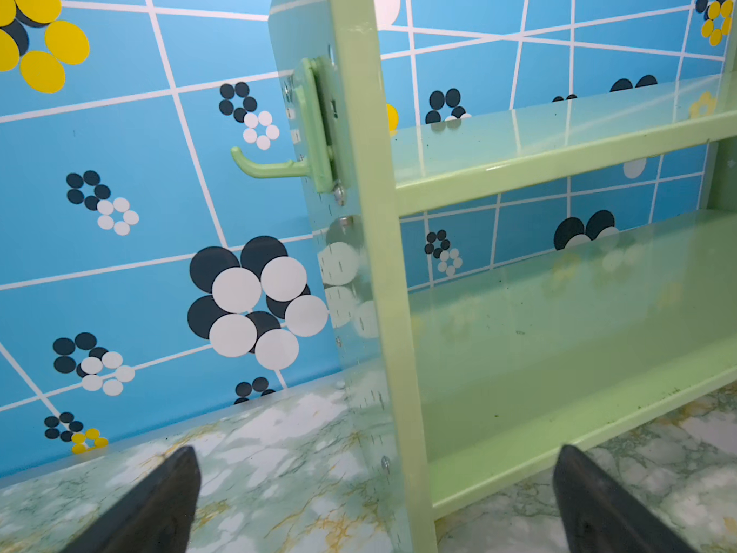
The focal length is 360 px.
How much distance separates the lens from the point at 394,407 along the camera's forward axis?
152 mm

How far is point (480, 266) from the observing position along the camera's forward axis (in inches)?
20.82

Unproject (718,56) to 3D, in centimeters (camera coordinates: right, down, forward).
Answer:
(51.1, -30.0, 50.3)

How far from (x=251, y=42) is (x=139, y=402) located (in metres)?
0.415

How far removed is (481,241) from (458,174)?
40.9cm

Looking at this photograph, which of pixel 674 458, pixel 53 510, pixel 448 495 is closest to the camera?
pixel 448 495

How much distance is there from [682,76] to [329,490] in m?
0.684

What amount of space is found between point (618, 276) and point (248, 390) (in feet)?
1.466

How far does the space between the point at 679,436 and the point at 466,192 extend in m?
0.361

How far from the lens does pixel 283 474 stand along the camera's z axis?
36.5 centimetres

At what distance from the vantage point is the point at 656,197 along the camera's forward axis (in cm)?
56.6

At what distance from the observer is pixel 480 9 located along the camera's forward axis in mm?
405

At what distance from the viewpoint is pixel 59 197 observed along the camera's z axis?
0.367 m

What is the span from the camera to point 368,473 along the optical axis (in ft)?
1.119

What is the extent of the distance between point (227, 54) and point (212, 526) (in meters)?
0.415

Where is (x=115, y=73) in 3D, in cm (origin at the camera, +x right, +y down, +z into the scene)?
(-24.3, -18.3, 34.3)

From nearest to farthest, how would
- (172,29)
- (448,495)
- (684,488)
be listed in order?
1. (448,495)
2. (684,488)
3. (172,29)

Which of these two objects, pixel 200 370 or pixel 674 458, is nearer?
pixel 674 458

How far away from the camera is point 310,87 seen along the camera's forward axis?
0.429 ft

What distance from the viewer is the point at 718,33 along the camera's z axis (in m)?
0.490

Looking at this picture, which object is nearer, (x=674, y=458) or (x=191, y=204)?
(x=674, y=458)

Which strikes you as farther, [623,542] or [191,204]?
[191,204]

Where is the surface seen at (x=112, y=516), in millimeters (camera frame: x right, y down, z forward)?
(-48, 42, 72)
